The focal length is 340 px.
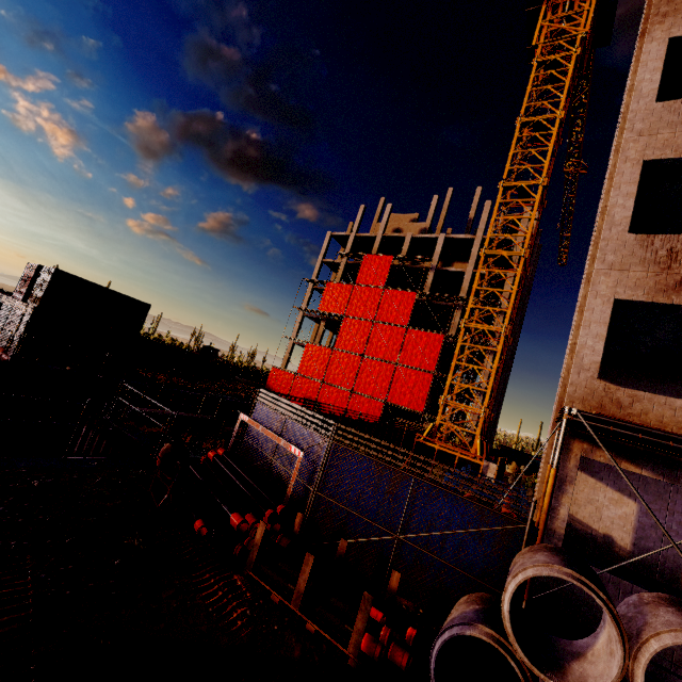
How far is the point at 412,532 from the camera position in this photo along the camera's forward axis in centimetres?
631

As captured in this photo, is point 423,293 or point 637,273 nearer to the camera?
point 637,273

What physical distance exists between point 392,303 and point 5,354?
30.3 m

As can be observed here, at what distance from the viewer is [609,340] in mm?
12555

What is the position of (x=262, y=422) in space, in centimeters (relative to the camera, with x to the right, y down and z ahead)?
(-232, 241, 1010)

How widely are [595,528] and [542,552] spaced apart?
12297mm

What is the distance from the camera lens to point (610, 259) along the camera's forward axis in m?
8.85

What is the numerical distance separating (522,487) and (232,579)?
12716 mm

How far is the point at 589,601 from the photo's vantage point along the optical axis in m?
7.26

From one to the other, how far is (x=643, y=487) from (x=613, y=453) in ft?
27.2

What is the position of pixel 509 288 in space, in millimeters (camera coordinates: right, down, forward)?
(16485, -5148, 33281)

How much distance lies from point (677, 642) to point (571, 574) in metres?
0.94

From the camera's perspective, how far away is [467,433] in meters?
31.5

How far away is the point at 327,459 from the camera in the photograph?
7.52m

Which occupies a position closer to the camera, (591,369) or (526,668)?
(526,668)

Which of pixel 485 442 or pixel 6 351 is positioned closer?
pixel 6 351

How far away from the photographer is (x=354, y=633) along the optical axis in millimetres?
4691

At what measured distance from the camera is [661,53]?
9664 millimetres

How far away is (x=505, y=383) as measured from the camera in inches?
1799

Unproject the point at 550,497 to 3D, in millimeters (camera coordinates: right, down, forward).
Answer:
(3363, 2507, 5477)

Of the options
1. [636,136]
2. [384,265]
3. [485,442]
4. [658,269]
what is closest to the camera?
[658,269]

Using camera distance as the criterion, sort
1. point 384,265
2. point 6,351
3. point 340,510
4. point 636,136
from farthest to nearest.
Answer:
point 384,265 → point 6,351 → point 636,136 → point 340,510

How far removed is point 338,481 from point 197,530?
285cm
